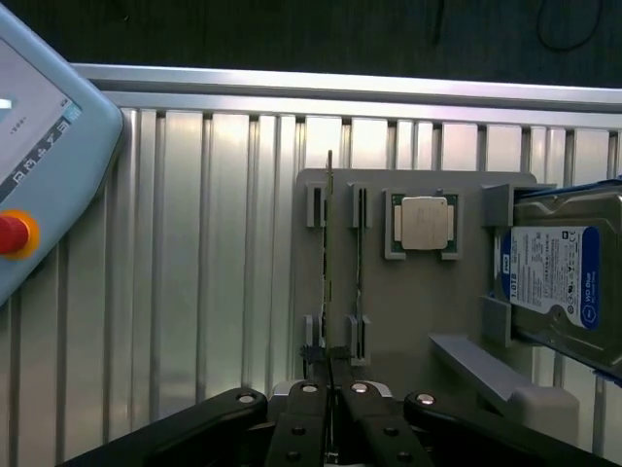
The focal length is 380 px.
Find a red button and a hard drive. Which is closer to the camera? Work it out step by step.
Red button: pixel (16, 226), depth ≈ 27.5 cm
Hard drive: pixel (558, 268), depth ≈ 24.3 cm
Comparison: 24.3 < 27.5
Closer to the camera: hard drive
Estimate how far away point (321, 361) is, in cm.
13.7
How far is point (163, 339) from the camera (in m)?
0.329
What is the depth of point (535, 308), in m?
0.266
